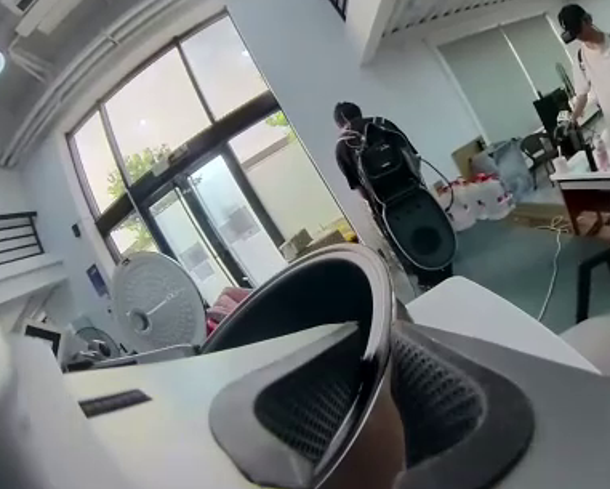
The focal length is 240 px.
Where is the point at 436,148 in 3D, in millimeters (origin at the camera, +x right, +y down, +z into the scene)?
(1699, -1267, 2704)

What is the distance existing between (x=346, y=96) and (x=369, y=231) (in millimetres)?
1776

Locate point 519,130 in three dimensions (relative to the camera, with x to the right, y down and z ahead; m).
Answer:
(3.245, -1.718, 2.498)

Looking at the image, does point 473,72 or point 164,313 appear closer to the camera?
point 164,313

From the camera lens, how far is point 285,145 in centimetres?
318.8

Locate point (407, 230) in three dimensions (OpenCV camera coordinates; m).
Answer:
(0.542, -0.069, 1.216)

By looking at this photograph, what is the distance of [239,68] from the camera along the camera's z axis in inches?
118.37

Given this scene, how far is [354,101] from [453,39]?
1938mm

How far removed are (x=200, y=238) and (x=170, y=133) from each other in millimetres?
1557

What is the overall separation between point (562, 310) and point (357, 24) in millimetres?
3091

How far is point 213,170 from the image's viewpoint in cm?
334.3

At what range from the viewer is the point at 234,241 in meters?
3.50

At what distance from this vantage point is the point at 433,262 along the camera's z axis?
3.834 feet

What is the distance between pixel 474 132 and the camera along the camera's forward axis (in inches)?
102.10

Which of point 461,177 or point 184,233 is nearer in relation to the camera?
point 461,177

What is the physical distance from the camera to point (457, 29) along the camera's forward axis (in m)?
2.25

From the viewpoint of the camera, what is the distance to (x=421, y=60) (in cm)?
245.4

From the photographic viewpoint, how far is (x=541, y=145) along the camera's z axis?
2.07m

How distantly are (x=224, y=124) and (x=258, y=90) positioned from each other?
65.5 cm

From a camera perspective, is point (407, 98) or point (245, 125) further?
point (245, 125)

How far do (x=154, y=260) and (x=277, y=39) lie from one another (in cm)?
343.3
